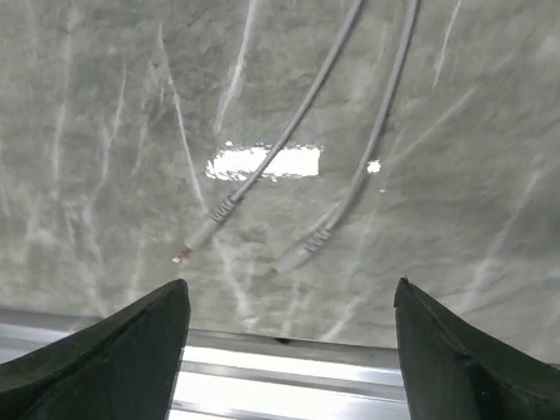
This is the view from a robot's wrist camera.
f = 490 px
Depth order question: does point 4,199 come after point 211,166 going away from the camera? yes
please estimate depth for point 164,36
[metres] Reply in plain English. That's 0.215 m.
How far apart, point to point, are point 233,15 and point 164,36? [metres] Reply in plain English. Approximately 0.033 m.
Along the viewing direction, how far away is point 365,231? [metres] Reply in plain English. I'd estimate 0.213 m.
